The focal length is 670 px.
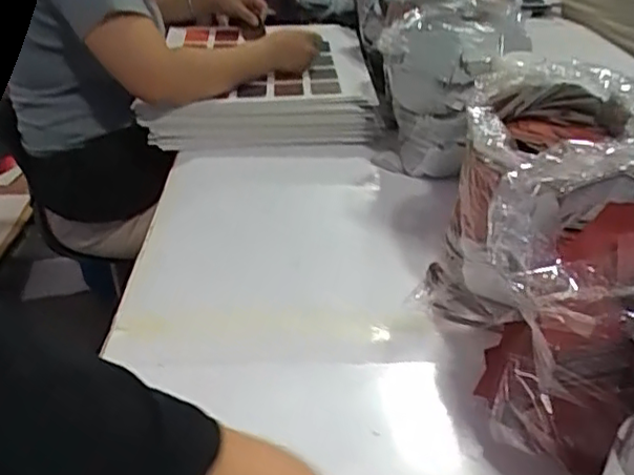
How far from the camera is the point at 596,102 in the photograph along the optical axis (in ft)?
2.288

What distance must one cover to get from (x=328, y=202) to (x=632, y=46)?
961 mm

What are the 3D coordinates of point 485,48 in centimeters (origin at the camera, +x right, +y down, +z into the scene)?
(22.1, -24.7, 87.4)

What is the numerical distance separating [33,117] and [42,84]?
2.38 inches

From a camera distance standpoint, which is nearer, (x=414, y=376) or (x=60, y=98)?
(x=414, y=376)

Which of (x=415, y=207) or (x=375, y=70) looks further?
(x=375, y=70)

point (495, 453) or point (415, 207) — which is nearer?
point (495, 453)

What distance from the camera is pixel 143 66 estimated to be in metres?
1.077

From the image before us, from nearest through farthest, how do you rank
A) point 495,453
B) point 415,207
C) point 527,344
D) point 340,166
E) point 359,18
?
point 527,344, point 495,453, point 415,207, point 340,166, point 359,18

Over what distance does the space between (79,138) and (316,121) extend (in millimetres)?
414

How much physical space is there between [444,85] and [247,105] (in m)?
0.345

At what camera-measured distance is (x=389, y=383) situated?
0.636 metres

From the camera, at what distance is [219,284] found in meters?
1.013

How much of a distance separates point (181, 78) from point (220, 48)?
0.307 meters

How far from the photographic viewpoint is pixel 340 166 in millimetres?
1054

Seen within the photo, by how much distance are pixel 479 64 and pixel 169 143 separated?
497 mm

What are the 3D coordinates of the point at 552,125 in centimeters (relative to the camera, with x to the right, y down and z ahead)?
(24.6, -11.7, 69.6)

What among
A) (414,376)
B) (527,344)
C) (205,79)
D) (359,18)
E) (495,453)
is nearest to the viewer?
(527,344)

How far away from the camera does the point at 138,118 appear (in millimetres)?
1071

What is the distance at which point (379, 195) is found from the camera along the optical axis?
0.984 meters

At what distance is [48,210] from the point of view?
118.2 cm

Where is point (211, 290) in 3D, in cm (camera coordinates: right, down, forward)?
(-16.0, 8.0, 101.1)

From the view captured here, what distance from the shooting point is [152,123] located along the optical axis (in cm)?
107.1
